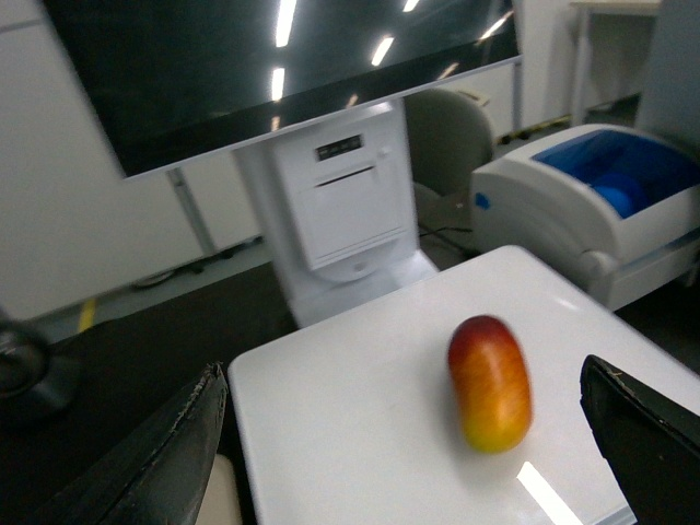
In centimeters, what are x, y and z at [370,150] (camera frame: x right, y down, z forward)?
(1.0, -12.3, 43.8)

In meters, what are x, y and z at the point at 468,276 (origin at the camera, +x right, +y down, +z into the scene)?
(0.121, 0.003, 0.495)

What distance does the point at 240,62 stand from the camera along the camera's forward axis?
33.3 cm

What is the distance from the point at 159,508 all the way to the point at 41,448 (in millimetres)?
577

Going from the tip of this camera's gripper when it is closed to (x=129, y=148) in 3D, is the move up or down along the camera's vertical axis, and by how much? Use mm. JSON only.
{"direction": "up", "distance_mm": 116}

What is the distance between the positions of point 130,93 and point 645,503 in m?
0.363

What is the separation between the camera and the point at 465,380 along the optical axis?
12.79 inches

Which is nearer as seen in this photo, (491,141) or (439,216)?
(439,216)

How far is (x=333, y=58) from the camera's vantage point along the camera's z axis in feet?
1.173

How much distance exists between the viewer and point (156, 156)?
0.335 meters

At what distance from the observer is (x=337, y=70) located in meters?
0.362

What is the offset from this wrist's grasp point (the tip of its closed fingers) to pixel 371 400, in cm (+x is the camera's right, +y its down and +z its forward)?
(0.1, 9.0, 28.6)

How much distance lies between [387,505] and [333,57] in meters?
0.348

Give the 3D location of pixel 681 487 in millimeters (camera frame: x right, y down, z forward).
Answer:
(53, 35, 72)

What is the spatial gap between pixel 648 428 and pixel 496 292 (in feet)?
1.311

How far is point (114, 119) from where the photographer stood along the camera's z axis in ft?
1.038

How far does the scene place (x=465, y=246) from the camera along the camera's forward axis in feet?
2.125

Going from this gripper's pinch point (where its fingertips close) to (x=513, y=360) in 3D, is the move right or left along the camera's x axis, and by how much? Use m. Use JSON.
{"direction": "right", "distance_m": 0.105}

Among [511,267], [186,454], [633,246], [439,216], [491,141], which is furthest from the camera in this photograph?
[491,141]

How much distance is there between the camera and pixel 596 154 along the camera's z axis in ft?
1.646

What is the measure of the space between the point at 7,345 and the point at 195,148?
36.6 cm

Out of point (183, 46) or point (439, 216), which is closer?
point (183, 46)

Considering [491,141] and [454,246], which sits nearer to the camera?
[454,246]

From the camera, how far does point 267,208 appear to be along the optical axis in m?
0.470

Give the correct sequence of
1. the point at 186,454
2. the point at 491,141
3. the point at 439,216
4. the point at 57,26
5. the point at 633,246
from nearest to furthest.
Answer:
the point at 186,454 < the point at 57,26 < the point at 633,246 < the point at 439,216 < the point at 491,141

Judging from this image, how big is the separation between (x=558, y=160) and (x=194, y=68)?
1.312 feet

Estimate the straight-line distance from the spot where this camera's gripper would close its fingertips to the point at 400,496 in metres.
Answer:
0.257
